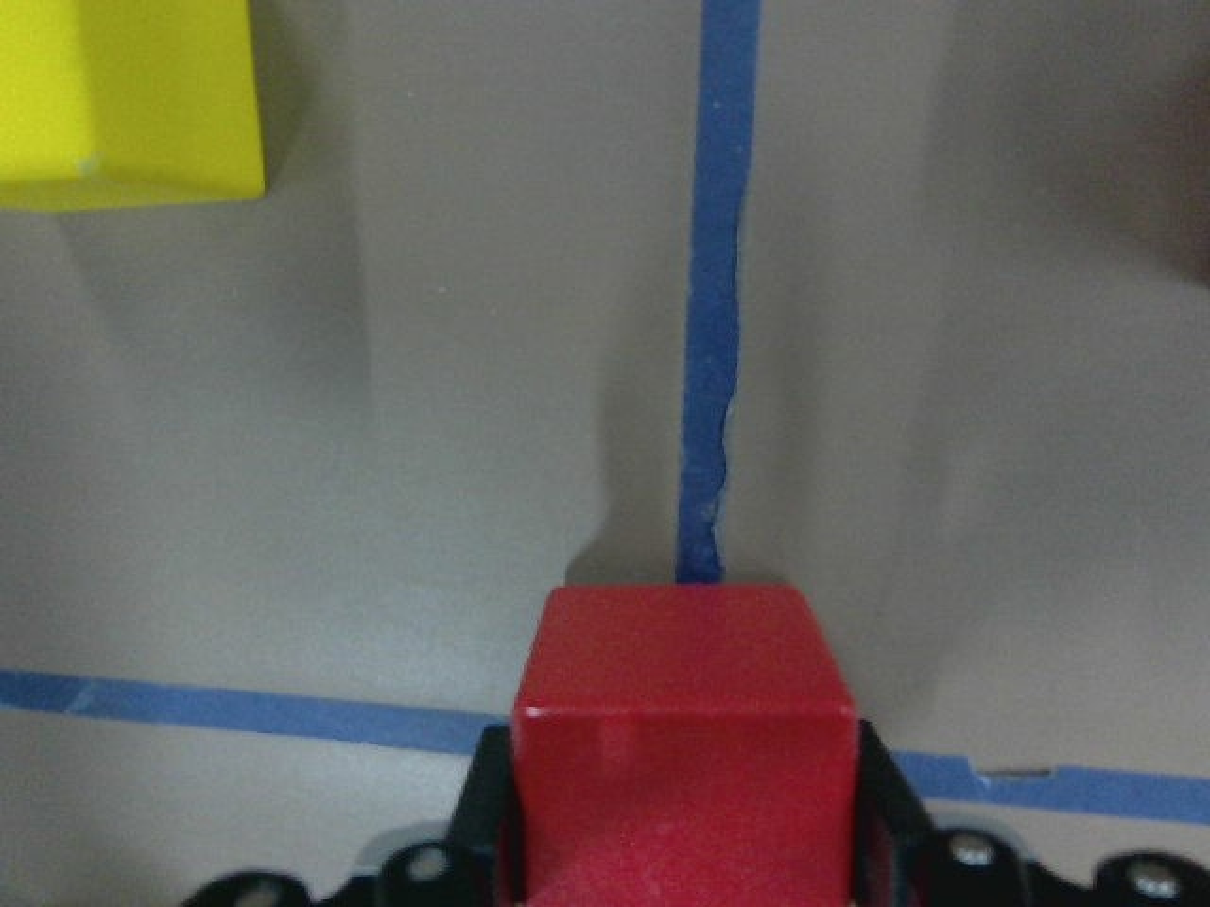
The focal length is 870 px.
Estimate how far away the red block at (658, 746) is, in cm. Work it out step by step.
Actual size ≈ 5.0 cm
Edge pixels: (515, 746), (857, 746)
Size in pixels = 857 - 515 = 342 px
Depth = focal length · actual size / size in pixels = 870 · 5.0 / 342 = 12.7 cm
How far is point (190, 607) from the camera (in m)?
0.190
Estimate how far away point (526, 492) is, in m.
0.173
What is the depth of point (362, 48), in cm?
15.9
